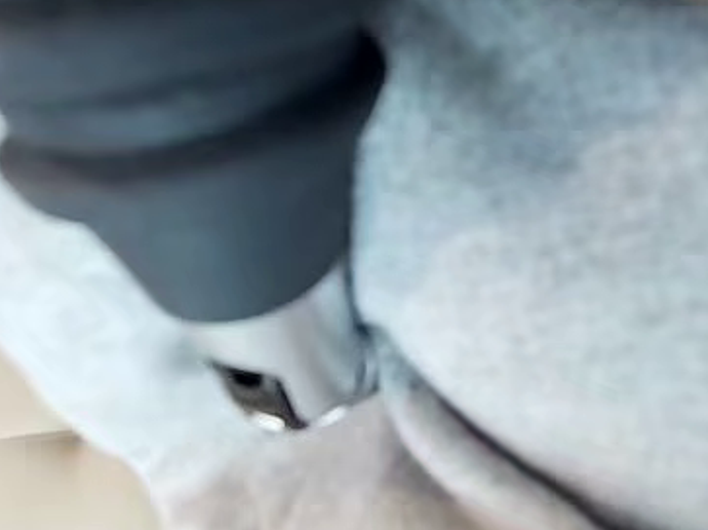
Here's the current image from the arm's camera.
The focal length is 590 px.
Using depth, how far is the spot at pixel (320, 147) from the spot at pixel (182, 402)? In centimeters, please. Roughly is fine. 6 cm.
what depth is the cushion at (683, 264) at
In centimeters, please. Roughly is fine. 6 cm.
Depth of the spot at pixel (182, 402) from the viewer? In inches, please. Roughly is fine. 4 in.
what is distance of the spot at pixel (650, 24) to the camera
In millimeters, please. 57 mm.
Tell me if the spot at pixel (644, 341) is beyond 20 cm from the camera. No.
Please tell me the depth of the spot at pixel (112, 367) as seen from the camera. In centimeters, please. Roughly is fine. 10 cm.
